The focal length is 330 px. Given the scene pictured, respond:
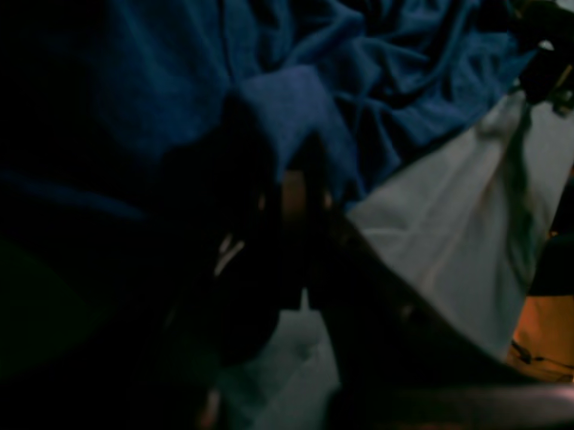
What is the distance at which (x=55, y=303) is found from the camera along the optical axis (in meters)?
0.112

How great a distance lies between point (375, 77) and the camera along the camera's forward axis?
0.203m

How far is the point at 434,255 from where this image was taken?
24.0 centimetres

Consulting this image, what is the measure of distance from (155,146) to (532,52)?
35.7cm

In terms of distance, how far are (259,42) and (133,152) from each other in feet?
0.287

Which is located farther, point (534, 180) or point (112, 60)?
point (534, 180)

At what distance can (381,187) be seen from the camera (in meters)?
0.216

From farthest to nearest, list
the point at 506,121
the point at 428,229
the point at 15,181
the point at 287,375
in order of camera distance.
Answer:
1. the point at 506,121
2. the point at 428,229
3. the point at 287,375
4. the point at 15,181

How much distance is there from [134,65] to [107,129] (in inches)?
1.02

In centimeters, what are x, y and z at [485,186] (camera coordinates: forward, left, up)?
(29.4, -17.8, 2.5)

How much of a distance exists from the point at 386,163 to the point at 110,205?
0.154 metres

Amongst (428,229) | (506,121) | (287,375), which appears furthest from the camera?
(506,121)

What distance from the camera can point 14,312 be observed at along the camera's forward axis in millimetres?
106

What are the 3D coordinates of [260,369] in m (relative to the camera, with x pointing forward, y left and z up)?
(0.152, 0.012, -0.073)

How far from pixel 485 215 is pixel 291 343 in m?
0.224

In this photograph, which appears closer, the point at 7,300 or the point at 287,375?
the point at 7,300

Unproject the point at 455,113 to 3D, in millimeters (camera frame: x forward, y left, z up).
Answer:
(257, -133, 80)

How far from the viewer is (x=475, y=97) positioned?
277mm

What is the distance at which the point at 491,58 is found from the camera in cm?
28.7

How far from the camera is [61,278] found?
0.362 ft

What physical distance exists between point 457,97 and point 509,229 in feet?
0.475

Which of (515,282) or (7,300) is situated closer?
(7,300)

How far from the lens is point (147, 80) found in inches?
4.76
